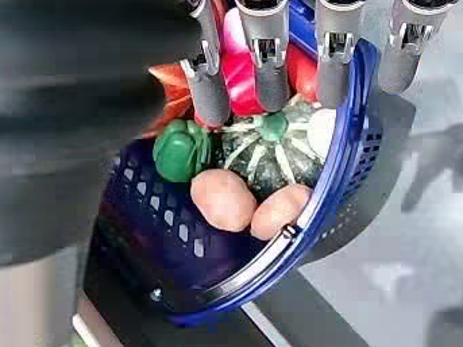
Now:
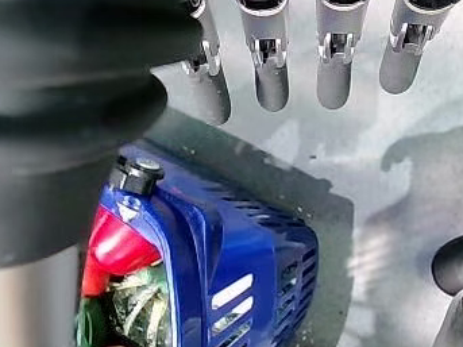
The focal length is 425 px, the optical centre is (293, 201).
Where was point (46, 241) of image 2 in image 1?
on the gripper
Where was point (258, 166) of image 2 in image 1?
hidden
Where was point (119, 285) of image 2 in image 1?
[228, 129]
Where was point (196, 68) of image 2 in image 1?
on the gripper
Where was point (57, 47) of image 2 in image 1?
on the gripper
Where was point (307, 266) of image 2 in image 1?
[379, 142]
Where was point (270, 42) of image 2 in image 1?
on the gripper
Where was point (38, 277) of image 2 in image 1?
on the gripper
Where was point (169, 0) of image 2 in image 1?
on the gripper
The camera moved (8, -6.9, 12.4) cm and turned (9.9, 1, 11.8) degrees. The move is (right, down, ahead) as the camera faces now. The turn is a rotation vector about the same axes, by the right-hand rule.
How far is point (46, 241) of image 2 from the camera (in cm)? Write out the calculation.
Match in image 1: it moves with the camera, so can't triangulate
Estimated depth ≈ 5.6 cm
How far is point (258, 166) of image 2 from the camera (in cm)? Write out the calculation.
Match in image 1: hidden, so can't triangulate
Estimated depth ≈ 60.1 cm
